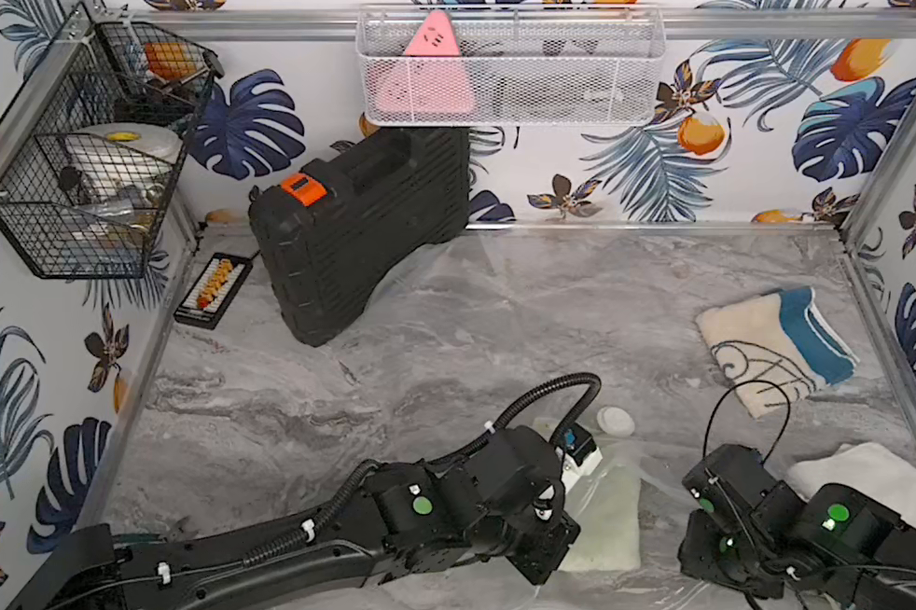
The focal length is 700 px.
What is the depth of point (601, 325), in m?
1.115
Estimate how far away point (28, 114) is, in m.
0.804
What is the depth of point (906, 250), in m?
1.132
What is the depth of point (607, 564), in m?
0.827
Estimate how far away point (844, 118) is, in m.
1.093
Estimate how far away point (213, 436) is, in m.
0.983
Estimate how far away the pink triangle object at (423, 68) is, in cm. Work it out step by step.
Edge pixels: (423, 20), (423, 116)
Actual span ≈ 11.9 cm
Span in the image = 116 − 20 = 96 px
Depth = focal length × actual span / span in the image = 700 × 11.9 / 96 = 86.8 cm
